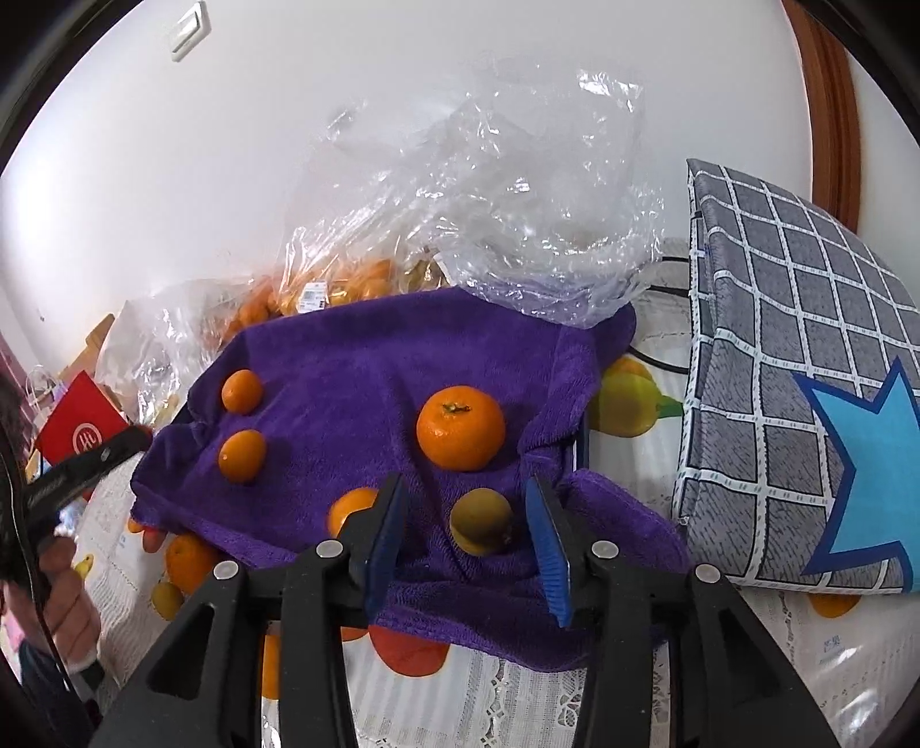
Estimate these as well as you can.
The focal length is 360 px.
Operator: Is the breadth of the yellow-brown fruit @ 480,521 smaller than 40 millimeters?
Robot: Yes
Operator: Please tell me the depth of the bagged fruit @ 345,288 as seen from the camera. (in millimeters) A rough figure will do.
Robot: That's 331 millimeters.
